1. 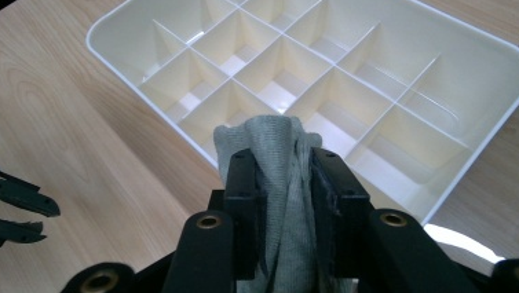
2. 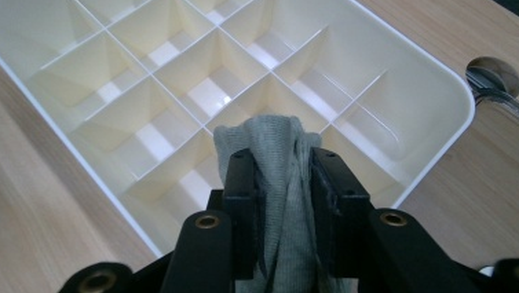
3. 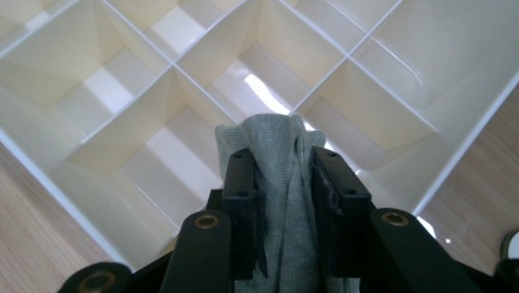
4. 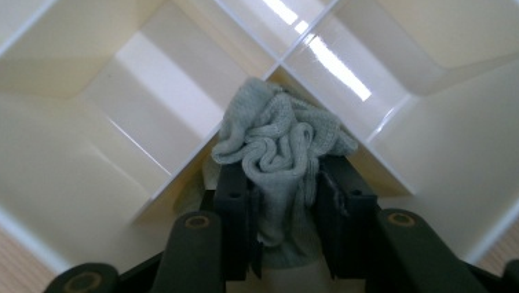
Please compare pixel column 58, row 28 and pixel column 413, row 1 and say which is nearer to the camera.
pixel column 58, row 28

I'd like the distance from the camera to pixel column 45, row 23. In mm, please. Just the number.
85

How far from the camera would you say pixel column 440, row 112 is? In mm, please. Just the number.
119

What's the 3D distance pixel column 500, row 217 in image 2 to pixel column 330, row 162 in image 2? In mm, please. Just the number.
222

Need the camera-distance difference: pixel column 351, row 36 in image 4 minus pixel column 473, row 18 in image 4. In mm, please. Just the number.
28

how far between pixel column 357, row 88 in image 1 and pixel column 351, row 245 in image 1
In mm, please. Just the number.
195

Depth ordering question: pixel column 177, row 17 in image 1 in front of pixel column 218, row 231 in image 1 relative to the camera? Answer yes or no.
no

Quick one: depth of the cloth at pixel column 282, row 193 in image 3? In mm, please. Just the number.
85

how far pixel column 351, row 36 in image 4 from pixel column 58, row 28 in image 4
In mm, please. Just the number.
111

